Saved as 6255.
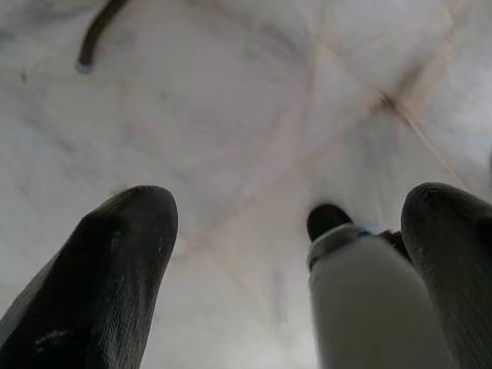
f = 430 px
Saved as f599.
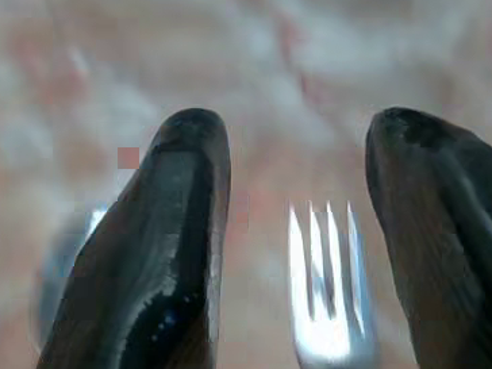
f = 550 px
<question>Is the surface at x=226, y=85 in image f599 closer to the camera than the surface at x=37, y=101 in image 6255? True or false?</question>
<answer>True</answer>
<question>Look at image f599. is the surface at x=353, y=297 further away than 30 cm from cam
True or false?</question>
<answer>False</answer>
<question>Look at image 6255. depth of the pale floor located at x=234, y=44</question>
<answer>66.9 cm</answer>
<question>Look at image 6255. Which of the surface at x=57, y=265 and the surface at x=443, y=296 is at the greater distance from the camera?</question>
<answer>The surface at x=443, y=296</answer>
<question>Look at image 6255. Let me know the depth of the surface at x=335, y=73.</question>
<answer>64.4 cm</answer>
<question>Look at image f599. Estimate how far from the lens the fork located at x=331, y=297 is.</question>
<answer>17.2 cm</answer>
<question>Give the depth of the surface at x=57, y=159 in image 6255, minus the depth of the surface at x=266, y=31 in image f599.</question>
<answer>40.5 cm</answer>
